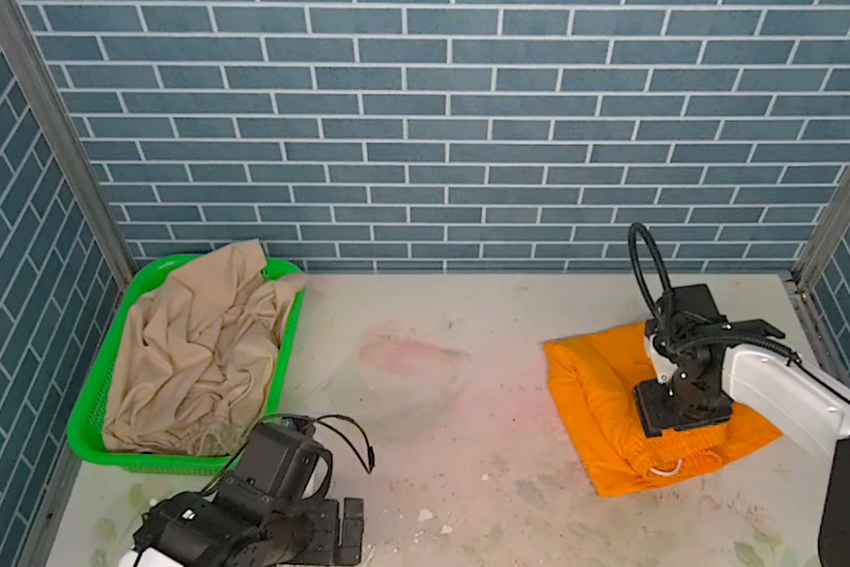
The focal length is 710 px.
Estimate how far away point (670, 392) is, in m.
0.84
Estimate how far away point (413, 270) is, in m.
1.29
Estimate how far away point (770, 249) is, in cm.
126.0
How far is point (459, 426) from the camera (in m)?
1.06
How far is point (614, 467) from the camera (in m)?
0.98
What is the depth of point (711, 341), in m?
0.70
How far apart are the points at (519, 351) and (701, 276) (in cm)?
39.3
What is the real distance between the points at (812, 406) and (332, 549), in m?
0.46
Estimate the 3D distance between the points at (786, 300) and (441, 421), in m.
0.65
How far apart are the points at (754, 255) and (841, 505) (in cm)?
83.2
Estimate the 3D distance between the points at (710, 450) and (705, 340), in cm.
34.0
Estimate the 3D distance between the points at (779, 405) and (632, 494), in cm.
37.8
